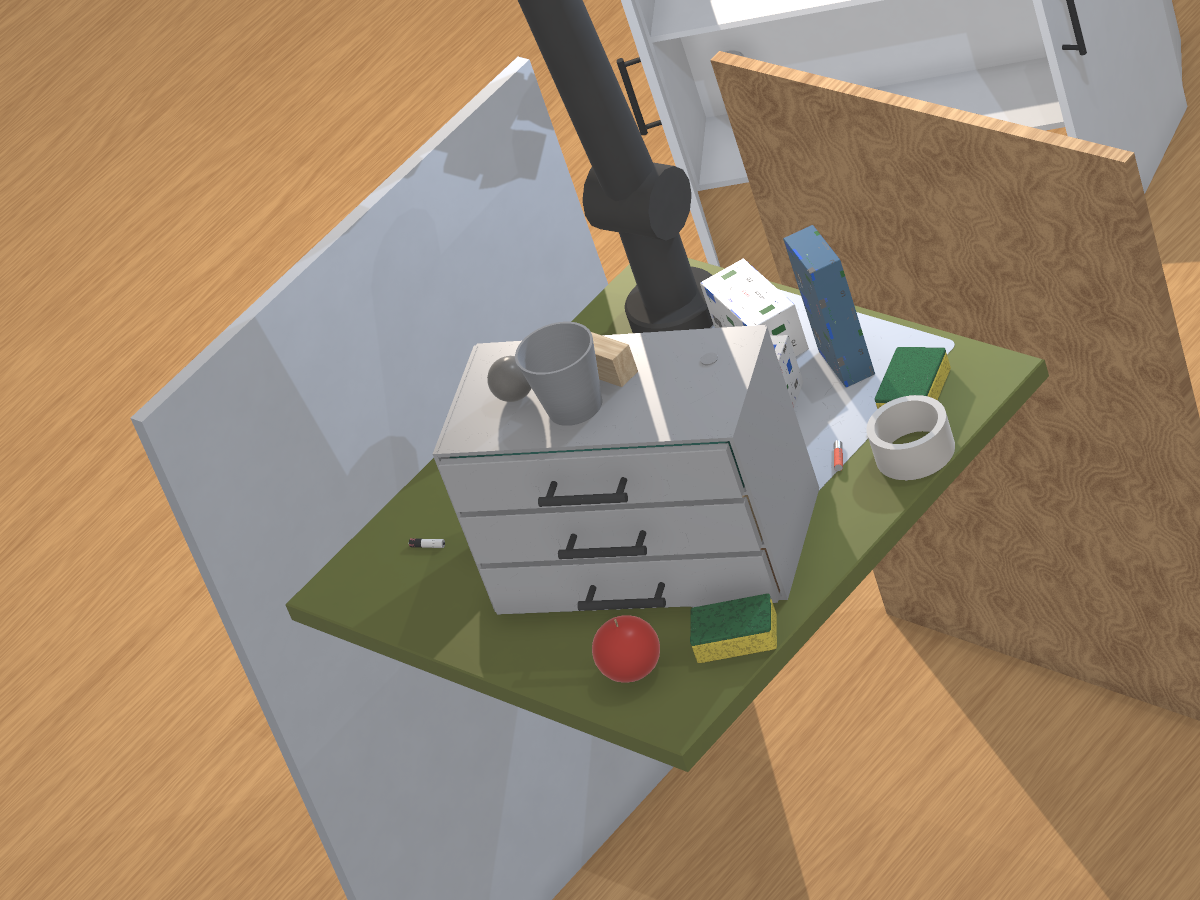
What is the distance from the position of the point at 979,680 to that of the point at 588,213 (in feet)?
3.56

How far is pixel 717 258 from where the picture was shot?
6.80 m

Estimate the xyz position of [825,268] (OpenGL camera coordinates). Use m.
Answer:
(0.264, 0.213, -5.046)

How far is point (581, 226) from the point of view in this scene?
5.55m

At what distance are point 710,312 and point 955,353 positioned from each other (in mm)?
330

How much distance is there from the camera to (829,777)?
5.89 m

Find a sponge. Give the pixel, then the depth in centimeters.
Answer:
(733, 628), 482.9 centimeters

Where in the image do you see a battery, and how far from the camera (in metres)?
[838,455], 5.045 metres

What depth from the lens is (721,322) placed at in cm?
527.3

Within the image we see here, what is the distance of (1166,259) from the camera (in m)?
6.54

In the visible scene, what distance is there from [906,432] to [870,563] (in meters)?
0.20

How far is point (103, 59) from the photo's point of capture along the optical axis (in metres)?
7.83

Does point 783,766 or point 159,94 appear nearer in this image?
point 783,766

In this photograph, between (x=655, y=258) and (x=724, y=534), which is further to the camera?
(x=655, y=258)

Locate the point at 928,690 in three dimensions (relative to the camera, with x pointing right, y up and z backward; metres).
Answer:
(0.455, -0.333, -5.965)

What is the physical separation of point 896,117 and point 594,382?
719 millimetres

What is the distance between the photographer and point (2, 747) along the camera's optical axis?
6.42m

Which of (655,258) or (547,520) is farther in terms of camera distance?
(655,258)

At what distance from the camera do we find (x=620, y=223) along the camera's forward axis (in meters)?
5.21
